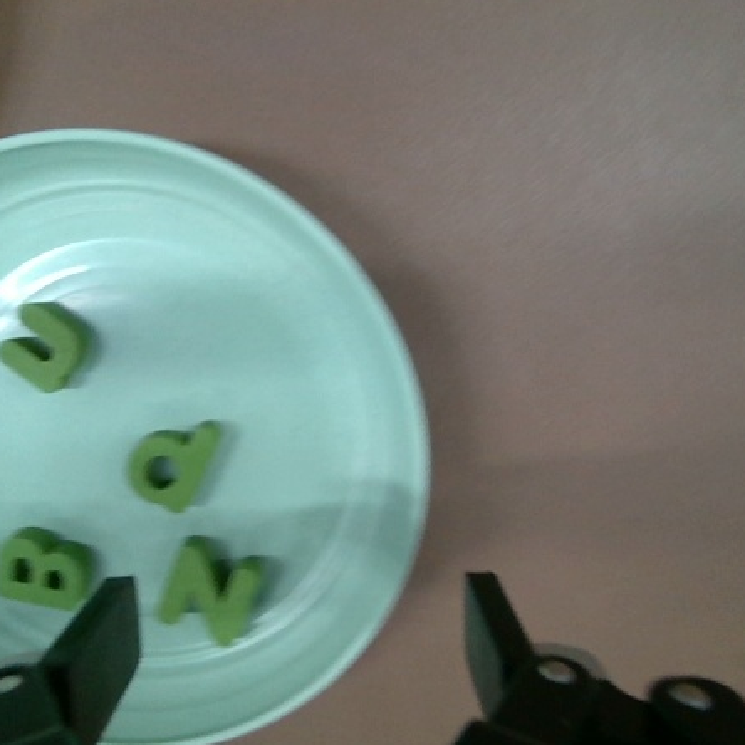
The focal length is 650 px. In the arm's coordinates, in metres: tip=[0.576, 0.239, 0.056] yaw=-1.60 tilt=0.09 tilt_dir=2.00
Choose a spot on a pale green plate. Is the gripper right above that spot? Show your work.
Pale green plate: at (291, 336)
Going straight down, the gripper lands at: (322, 512)
Gap right in the picture: about -0.009 m
Gap up in the picture: about 0.059 m
Picture right, in the arm's axes = (cos(yaw), sin(yaw)) = (cos(-1.60), sin(-1.60)) = (-0.029, -1.000)
Picture up, in the arm's axes = (-sin(yaw), cos(yaw)) = (1.000, -0.029)
Move = gap right * picture right + gap up * picture up = -0.009 * (-0.029, -1.000) + 0.059 * (1.000, -0.029) = (0.059, 0.007) m
Goal = tip + move = (0.576, 0.239) + (0.059, 0.007) = (0.635, 0.246) m
Distance to move = sqrt(0.059^2 + 0.007^2) = 0.059 m
Lined up (within 0.02 m)? 0.059 >= 0.02, so no
